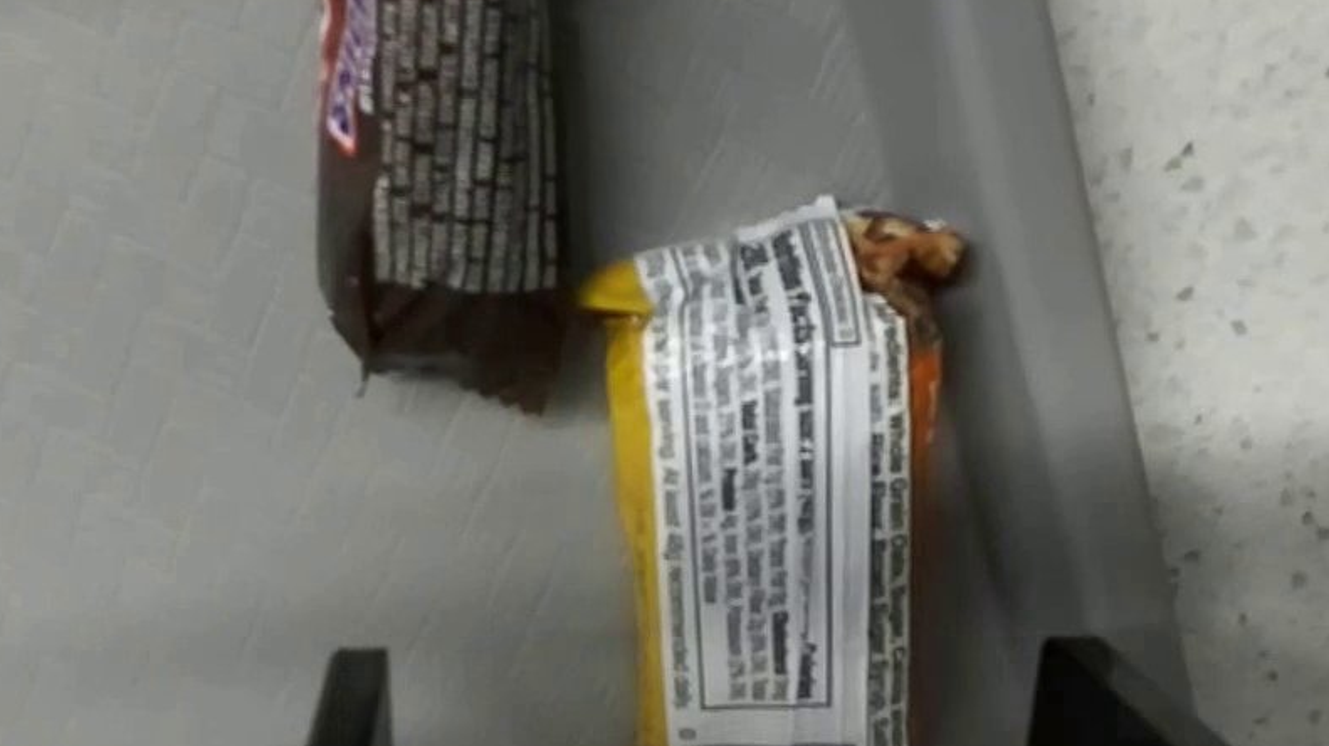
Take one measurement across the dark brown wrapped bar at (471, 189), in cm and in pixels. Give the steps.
Physical size: about 3.2 cm
Endpoints: (318, 189), (563, 189)
Size in pixels = 563 - 318 = 245 px
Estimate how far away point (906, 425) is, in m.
0.16
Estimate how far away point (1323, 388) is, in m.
0.18
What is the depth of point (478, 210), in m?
0.15
